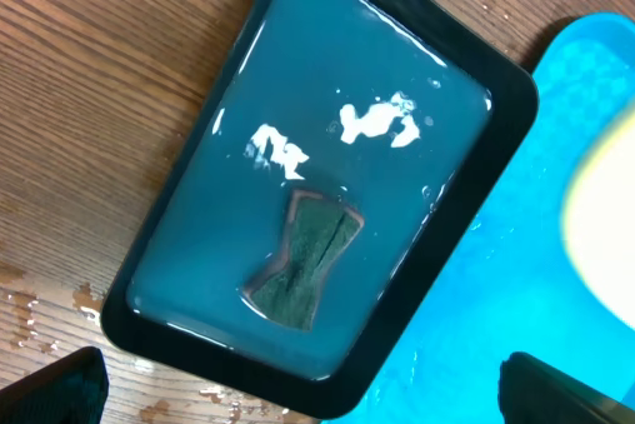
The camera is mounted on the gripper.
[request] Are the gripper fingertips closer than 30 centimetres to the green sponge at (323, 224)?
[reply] yes
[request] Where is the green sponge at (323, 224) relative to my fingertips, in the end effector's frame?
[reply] 1.3 centimetres to the right / 4.3 centimetres down / 16.7 centimetres forward
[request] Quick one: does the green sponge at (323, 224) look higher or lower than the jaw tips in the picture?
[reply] higher
